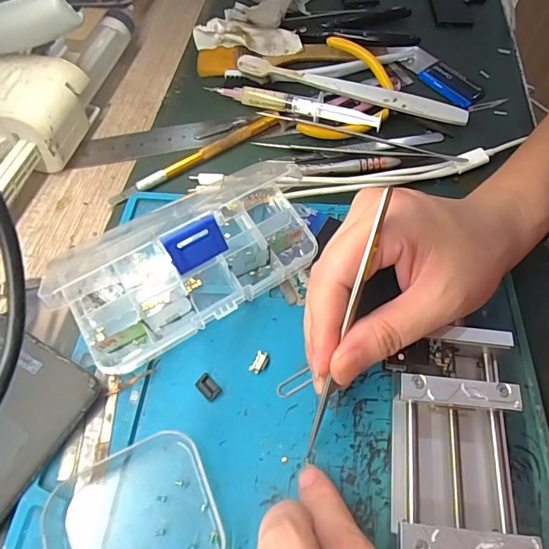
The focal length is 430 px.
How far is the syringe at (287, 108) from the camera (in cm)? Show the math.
Edges: (216, 88), (380, 126)
Physical size ≈ 13.1 cm
Size in pixels = √((380 - 216)² + (126 - 88)²) = 168 px
Distance = focal length × physical size / size in pixels = 430 × 13.1 / 168 = 33.5 cm
